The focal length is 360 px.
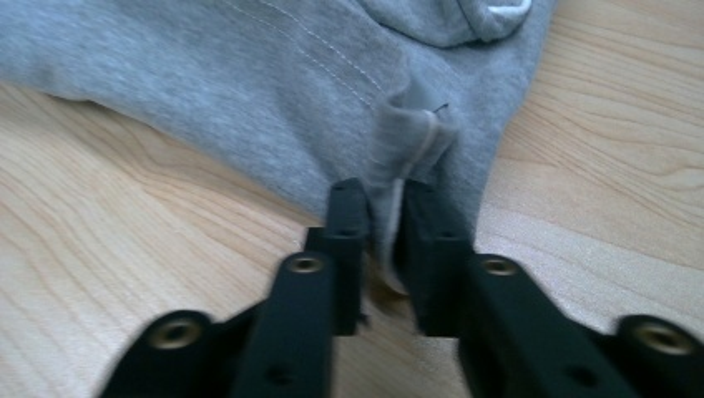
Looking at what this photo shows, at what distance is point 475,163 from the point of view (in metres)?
0.11

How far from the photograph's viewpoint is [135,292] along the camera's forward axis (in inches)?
4.31

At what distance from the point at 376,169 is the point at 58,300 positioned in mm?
104

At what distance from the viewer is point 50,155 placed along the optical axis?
13.2cm

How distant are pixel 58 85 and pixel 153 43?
3.3 centimetres

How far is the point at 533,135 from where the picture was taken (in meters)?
0.13

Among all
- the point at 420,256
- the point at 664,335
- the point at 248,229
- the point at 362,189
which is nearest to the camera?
the point at 664,335

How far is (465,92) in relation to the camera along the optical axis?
0.13 meters

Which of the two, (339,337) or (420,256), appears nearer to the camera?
(420,256)

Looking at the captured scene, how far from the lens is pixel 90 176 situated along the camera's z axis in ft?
0.42

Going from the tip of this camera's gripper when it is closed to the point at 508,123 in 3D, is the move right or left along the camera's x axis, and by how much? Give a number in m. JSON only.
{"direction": "right", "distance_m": 0.047}

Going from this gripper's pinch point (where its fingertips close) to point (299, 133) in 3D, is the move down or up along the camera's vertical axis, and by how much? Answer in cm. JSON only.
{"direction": "up", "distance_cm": 2.7}

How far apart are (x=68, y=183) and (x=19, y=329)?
0.160ft

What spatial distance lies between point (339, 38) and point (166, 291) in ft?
0.31

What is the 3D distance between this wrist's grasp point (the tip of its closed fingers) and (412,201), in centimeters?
2.5

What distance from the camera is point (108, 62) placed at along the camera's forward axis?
0.360ft

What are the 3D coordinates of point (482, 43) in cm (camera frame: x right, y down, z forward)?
(5.2, -6.1, 14.2)

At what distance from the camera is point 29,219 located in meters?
0.12

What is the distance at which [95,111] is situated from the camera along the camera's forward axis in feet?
0.46

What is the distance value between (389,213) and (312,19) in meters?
0.07

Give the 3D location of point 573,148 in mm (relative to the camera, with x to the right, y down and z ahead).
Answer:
(80, -18, 130)

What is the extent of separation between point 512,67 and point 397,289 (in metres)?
0.09

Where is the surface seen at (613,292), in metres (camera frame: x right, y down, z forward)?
(0.078, 0.028, 0.107)

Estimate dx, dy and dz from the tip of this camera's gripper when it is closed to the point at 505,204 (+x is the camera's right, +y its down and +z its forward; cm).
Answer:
(4.2, -0.5, 0.8)

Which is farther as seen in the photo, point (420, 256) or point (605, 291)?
point (605, 291)

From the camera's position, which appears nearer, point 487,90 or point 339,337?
point 339,337

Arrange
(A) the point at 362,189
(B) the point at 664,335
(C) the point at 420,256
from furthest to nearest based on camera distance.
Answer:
(A) the point at 362,189, (C) the point at 420,256, (B) the point at 664,335
